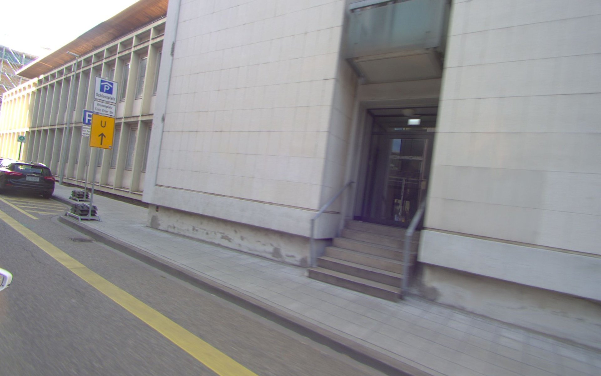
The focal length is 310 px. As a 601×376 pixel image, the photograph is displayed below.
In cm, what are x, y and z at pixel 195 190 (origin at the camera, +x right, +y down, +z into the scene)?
(-274, -14, 794)

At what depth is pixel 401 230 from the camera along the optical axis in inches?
244

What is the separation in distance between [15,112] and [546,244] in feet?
150

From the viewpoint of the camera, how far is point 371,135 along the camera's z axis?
308 inches

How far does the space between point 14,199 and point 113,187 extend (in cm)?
483

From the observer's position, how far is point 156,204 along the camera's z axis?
8.66m

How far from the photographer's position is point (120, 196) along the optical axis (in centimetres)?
1602

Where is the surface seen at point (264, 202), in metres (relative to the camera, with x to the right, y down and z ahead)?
(-0.80, 0.12, 6.71)

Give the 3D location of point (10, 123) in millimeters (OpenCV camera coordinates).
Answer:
(-32465, -7785, 34359)

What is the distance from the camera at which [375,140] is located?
29.2 ft

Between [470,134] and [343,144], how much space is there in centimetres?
259

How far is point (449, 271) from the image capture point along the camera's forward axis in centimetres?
485

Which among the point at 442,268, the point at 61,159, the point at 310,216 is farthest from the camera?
the point at 61,159

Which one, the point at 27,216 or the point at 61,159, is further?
the point at 61,159

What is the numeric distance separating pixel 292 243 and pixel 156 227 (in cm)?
463

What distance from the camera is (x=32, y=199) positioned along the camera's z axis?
1303 centimetres

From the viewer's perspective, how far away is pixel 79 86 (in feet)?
70.0

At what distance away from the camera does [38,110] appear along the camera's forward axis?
2726 centimetres

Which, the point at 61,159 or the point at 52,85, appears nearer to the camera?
the point at 61,159

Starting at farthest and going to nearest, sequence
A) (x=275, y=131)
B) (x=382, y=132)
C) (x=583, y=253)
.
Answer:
(x=382, y=132)
(x=275, y=131)
(x=583, y=253)

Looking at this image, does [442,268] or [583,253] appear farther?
[442,268]

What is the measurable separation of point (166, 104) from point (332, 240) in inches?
243

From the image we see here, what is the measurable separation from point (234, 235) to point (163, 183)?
9.58 ft
